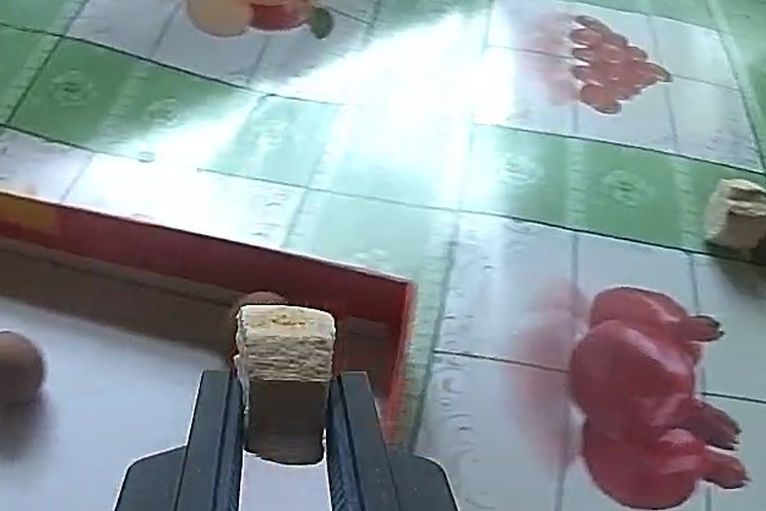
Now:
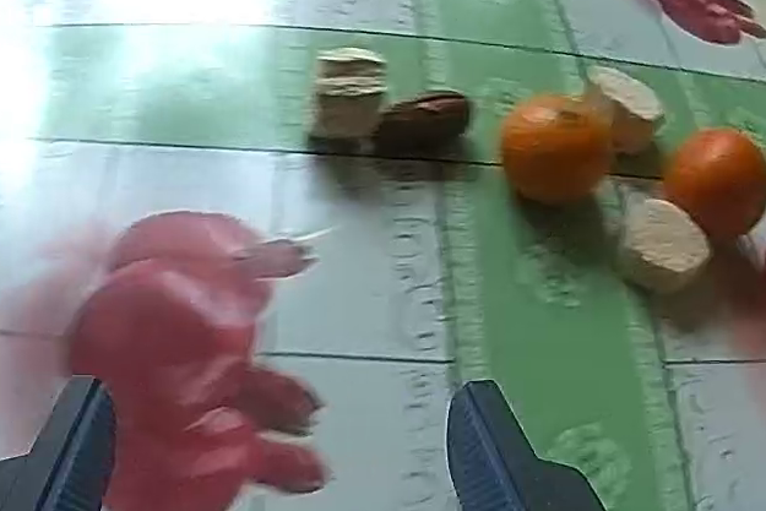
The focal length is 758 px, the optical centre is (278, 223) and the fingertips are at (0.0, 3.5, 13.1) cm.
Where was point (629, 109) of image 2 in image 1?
out of view
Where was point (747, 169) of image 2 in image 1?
out of view
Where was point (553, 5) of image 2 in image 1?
out of view
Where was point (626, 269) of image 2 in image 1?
out of view
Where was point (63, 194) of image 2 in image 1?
[540, 263]
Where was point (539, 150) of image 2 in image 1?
out of view
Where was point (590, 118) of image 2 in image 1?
out of view
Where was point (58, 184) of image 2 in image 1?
[534, 255]
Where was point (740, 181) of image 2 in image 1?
out of view
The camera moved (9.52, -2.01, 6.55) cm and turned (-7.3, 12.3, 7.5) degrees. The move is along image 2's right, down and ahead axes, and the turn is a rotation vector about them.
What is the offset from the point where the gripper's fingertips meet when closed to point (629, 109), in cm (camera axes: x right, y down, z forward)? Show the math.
In image 1: out of view, so can't triangulate
Depth by eye ≈ 21.2 cm
Right of the camera ≈ 10.7 cm
Down from the camera ≈ -3.5 cm
Offset = (right, down, depth) − fingertips = (10.7, -3.5, 21.2) − (0.0, 3.5, 13.1) = (10.7, -7.0, 8.1) cm
Would closing now pinch that exact spot? no
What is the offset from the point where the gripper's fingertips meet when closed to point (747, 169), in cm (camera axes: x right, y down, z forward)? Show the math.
In image 1: out of view, so can't triangulate
Depth by eye ≈ 18.3 cm
Right of the camera ≈ 13.2 cm
Down from the camera ≈ -1.5 cm
Offset = (right, down, depth) − fingertips = (13.2, -1.5, 18.3) − (0.0, 3.5, 13.1) = (13.2, -5.0, 5.2) cm
Would closing now pinch that exact spot? no
